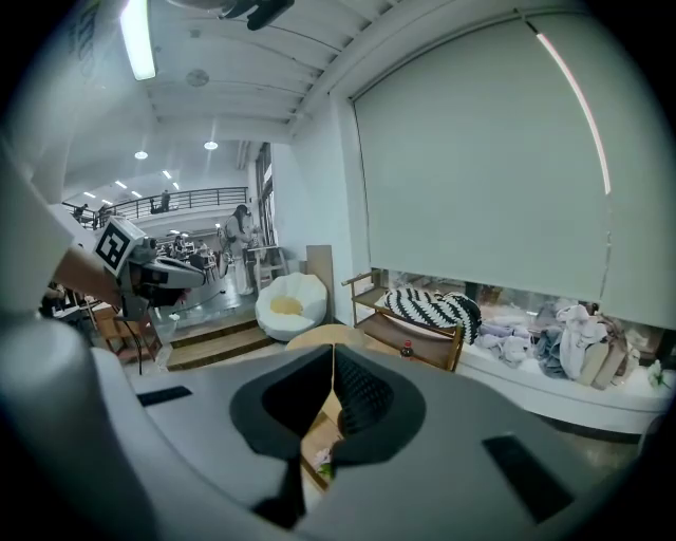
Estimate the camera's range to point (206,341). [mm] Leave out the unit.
1472
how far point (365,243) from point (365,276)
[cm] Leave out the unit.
50
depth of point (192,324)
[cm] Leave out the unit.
162
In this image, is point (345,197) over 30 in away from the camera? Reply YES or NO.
YES
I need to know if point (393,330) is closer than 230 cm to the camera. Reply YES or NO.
YES
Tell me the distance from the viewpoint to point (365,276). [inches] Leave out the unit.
45
